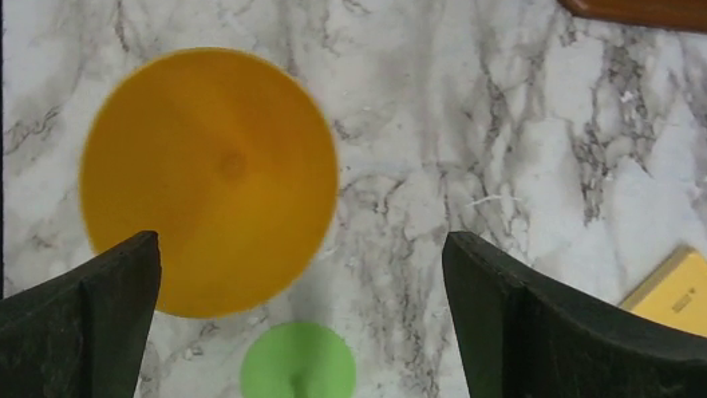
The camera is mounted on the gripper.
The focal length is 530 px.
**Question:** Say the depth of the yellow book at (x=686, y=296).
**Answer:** The yellow book at (x=686, y=296) sits about 35.6 cm away.

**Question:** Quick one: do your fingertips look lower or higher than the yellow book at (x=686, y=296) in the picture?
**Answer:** The fingertips are higher in the picture.

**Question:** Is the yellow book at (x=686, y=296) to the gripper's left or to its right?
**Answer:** Right, as far as I can tell.

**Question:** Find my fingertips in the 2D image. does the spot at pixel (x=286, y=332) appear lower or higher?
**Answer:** In the 2D image, the spot at pixel (x=286, y=332) appears lower than the fingertips.

